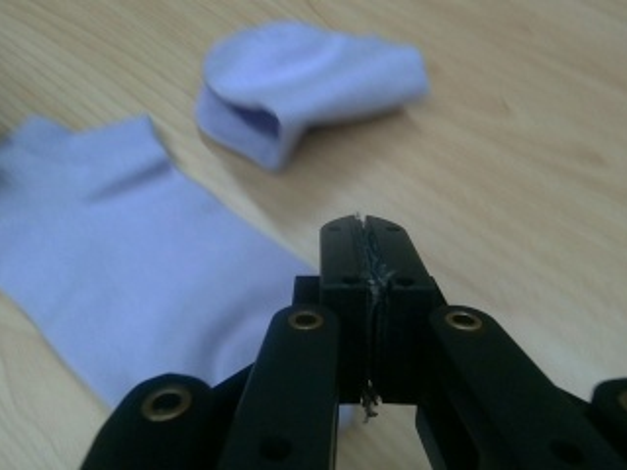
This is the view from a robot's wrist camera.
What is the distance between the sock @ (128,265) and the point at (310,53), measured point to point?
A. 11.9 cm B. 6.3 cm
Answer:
A.
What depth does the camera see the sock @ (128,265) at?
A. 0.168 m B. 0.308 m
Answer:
A.
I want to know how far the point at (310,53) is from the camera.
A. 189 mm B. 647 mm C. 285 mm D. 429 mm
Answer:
A.
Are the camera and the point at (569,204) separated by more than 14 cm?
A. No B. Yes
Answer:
B.
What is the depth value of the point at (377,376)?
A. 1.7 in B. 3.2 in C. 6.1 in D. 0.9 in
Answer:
B.
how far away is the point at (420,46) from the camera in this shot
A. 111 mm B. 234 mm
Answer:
B.
